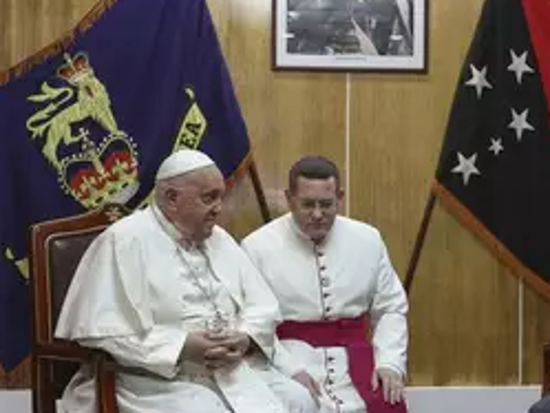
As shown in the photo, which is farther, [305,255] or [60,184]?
[60,184]

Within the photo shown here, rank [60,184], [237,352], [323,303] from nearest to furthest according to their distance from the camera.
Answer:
[237,352] → [323,303] → [60,184]

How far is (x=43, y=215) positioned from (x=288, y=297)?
1752mm

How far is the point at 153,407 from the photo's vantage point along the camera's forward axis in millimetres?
3409

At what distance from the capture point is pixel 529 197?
569 cm

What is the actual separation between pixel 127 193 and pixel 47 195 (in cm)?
35

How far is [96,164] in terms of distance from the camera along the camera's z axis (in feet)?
18.1

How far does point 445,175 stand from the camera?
18.6 feet

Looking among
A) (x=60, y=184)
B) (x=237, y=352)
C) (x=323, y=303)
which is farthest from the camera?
(x=60, y=184)

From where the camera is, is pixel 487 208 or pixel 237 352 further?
pixel 487 208

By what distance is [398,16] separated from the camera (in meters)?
5.73

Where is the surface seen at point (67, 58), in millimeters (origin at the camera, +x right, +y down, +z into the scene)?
(-917, -653, 5578)

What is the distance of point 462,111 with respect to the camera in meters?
5.67

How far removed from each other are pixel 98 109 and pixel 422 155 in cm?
150

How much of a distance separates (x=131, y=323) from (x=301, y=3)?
255cm

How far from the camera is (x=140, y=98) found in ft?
18.3

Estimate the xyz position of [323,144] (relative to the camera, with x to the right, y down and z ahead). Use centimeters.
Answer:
(23, -29, 573)

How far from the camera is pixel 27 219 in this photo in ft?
18.2

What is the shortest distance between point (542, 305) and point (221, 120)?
1.73 meters

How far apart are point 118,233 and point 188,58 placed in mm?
2100

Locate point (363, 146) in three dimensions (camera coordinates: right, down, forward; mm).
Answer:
(412, -277, 5736)

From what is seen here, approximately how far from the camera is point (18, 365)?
18.2 ft
